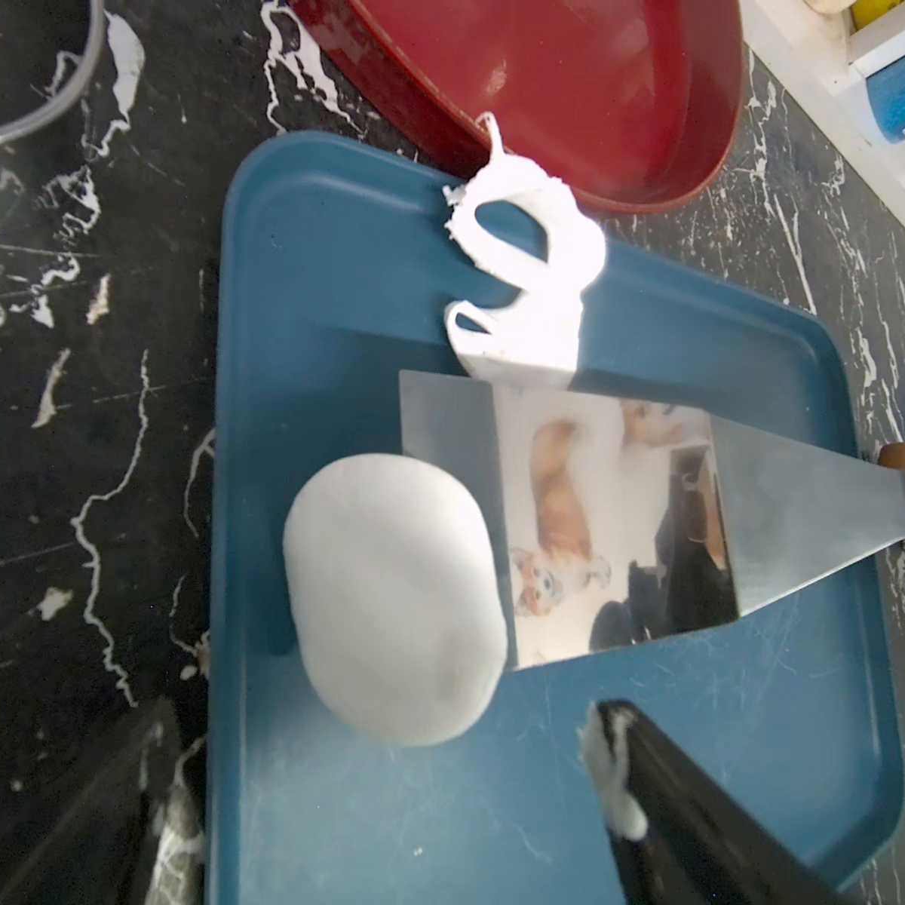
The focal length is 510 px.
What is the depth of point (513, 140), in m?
0.208
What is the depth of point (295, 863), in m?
0.128
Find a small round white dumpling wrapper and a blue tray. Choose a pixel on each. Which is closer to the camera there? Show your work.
Small round white dumpling wrapper: at (386, 538), depth ≈ 11.2 cm
Blue tray: at (341, 818), depth ≈ 13.5 cm
Depths: 11.2 < 13.5
Answer: small round white dumpling wrapper
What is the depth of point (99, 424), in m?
0.123
